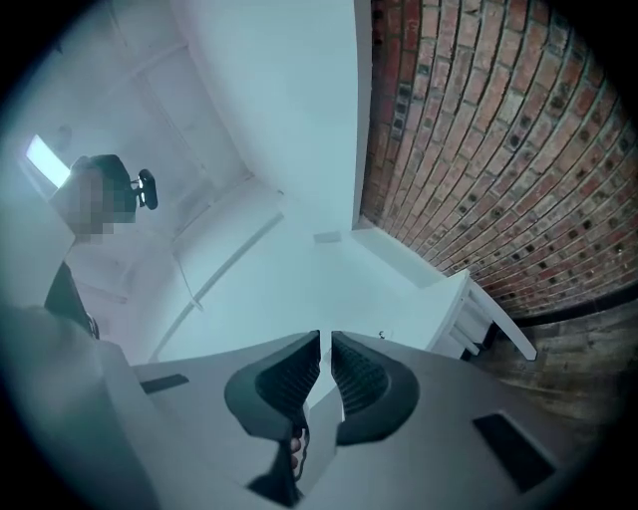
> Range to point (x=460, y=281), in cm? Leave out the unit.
45.9
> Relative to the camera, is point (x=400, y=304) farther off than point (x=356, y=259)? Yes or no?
no
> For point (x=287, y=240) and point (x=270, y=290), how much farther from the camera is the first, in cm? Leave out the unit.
16.7
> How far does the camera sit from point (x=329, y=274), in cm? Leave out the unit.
111.3
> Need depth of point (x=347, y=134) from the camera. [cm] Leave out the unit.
50.2
